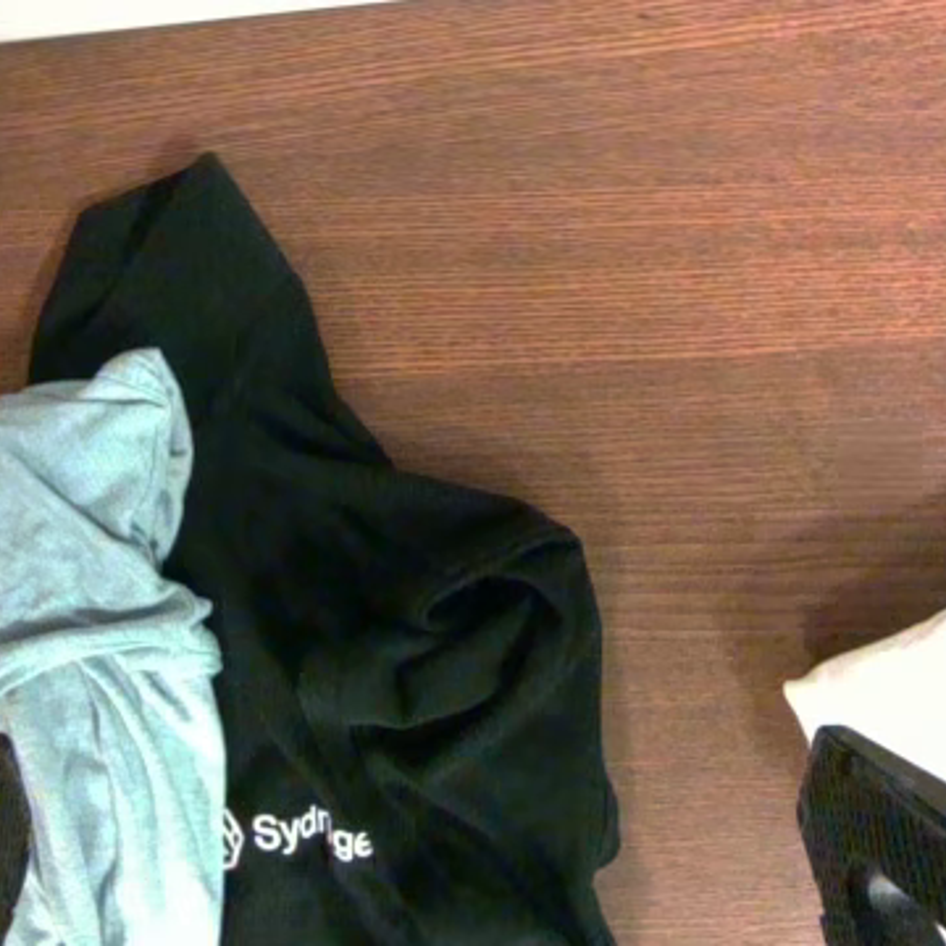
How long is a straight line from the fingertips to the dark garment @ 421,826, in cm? 21.3
